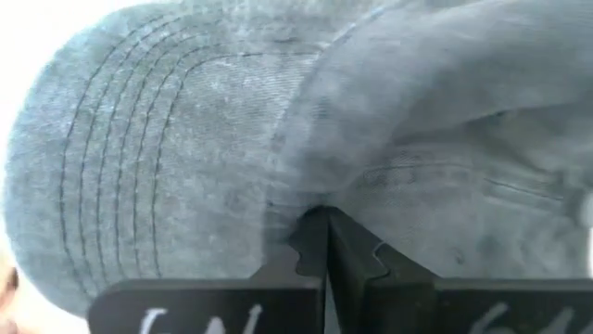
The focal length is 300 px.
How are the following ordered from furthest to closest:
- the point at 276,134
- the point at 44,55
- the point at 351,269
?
the point at 44,55, the point at 276,134, the point at 351,269

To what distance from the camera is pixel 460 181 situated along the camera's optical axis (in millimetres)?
117

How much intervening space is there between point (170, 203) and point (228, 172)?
0.024 metres

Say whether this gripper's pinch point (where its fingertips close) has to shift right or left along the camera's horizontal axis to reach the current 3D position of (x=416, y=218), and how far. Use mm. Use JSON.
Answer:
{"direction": "right", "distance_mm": 36}

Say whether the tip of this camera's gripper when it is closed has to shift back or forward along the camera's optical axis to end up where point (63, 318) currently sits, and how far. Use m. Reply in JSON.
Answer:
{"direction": "forward", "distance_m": 0.023}

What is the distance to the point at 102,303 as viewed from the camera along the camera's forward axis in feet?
0.111

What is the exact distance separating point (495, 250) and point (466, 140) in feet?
0.152

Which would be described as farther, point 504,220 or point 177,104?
point 504,220

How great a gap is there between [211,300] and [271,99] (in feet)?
0.240

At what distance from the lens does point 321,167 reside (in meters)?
0.100

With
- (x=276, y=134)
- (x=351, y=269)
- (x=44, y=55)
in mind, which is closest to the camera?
(x=351, y=269)

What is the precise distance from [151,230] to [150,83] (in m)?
0.050

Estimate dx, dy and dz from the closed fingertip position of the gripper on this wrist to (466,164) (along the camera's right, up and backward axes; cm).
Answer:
(5.6, 2.1, -0.8)

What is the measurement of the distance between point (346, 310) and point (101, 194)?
0.291ft

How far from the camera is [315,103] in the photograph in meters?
0.095

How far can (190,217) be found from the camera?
0.104 metres

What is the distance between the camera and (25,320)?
0.132 m

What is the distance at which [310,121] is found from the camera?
3.76 inches

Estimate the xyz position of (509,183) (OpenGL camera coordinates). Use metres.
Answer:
(0.085, -0.005, -0.120)

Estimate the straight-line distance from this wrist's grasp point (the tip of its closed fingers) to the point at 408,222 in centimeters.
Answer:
3.4

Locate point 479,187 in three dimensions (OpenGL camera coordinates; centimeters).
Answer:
(7.2, -0.7, -11.9)

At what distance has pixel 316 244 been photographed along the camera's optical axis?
75 mm

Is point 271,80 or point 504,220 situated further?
point 504,220

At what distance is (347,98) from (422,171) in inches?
1.74

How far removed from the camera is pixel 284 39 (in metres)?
0.099

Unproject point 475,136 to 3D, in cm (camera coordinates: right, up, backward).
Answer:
(7.0, 1.3, -11.7)
